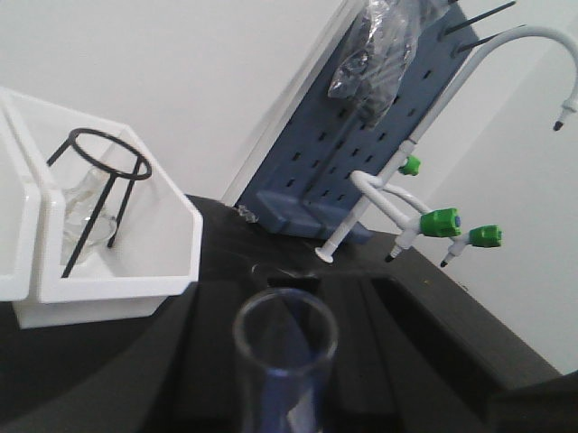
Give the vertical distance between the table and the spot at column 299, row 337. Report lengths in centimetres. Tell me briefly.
It's 25.5 cm up.
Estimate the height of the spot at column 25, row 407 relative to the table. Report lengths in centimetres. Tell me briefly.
Its height is 0.0 cm.
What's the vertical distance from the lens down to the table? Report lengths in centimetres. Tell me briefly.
The camera is at 29.9 cm.
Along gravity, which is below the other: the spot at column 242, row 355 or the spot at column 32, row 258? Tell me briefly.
The spot at column 32, row 258 is lower.
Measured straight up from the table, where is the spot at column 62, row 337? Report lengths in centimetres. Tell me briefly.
It's 0.0 cm up.
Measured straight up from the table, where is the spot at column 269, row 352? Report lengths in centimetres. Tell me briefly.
Its height is 25.2 cm.
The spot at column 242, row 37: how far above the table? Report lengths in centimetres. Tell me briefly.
It's 27.3 cm up.
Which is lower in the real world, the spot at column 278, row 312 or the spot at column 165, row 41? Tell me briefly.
The spot at column 165, row 41 is lower.
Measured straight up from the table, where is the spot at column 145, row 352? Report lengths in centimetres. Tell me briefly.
It's 24.1 cm up.
